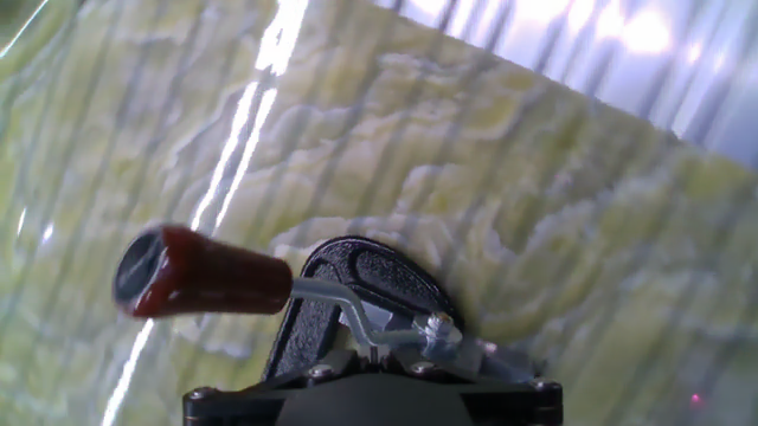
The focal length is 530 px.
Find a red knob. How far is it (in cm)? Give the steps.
Location: (203, 272)
Edges: (117, 270), (290, 270)
Size in the image = 290 - 117 = 173 px
Real size ≈ 7.7 cm
Distance = focal length × real size / size in the image = 530 × 7.7 / 173 = 23.6 cm
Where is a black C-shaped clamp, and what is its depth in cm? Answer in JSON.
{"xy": [354, 275], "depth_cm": 42.6}
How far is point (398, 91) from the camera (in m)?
0.422
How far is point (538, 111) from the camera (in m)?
0.397
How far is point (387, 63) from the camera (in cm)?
42.3
